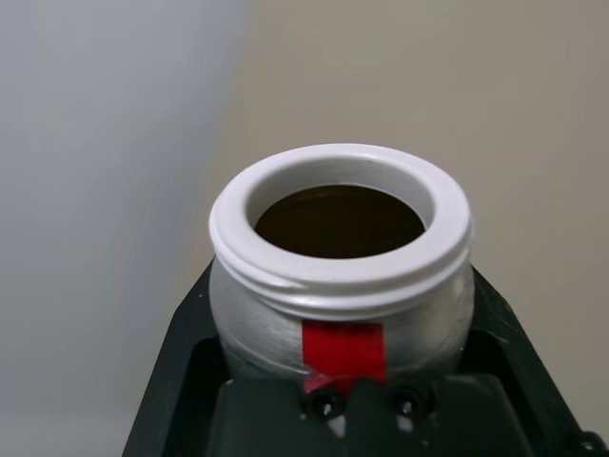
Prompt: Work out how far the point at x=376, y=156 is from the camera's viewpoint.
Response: 9 centimetres

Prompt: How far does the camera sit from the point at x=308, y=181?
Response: 9 centimetres

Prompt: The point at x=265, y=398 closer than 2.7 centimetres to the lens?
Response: no

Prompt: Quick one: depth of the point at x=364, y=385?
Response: 6 centimetres

